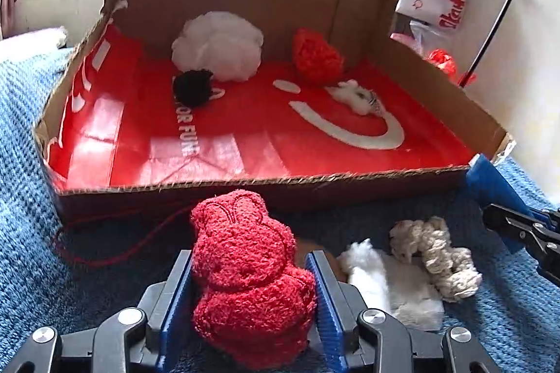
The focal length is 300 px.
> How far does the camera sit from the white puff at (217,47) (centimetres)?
Maybe 27.2 cm.
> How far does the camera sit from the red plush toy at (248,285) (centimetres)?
Maybe 9.3 cm.
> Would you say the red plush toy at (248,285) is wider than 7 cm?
no
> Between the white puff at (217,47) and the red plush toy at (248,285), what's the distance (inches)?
Around 9.6 in, point to point.
